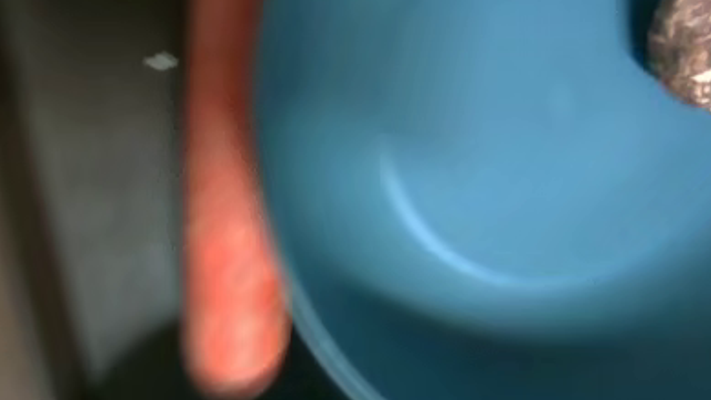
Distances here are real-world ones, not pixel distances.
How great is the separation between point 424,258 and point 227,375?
73mm

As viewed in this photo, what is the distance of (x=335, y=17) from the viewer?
0.548 feet

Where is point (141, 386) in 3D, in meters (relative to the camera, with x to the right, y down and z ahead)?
(-0.067, 0.059, 0.177)

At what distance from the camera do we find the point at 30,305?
0.536ft

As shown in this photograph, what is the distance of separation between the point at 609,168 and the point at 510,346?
0.215 ft

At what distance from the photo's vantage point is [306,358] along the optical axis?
0.623 feet

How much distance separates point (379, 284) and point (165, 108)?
0.08 meters

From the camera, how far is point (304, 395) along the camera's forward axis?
0.19 m

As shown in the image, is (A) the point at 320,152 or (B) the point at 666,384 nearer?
(A) the point at 320,152

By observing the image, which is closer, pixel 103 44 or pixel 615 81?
pixel 103 44

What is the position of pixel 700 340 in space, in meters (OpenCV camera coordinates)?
(0.108, 0.045, 0.202)

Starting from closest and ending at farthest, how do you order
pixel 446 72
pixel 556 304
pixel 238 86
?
pixel 238 86 < pixel 446 72 < pixel 556 304

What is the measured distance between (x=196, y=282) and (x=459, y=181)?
0.09m

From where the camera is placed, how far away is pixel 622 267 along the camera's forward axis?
0.702 ft

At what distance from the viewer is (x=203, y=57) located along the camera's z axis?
0.15 metres

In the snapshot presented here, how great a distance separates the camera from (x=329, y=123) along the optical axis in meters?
0.17

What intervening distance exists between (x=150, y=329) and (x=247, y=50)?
89mm

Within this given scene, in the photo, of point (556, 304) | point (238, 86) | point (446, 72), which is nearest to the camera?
point (238, 86)

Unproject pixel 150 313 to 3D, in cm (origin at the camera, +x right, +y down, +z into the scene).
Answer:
(-6.3, 3.5, 17.3)

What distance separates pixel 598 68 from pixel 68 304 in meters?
0.18

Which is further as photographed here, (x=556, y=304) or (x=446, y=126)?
(x=556, y=304)

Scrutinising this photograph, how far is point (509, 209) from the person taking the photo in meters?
0.20

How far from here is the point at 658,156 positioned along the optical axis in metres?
0.21
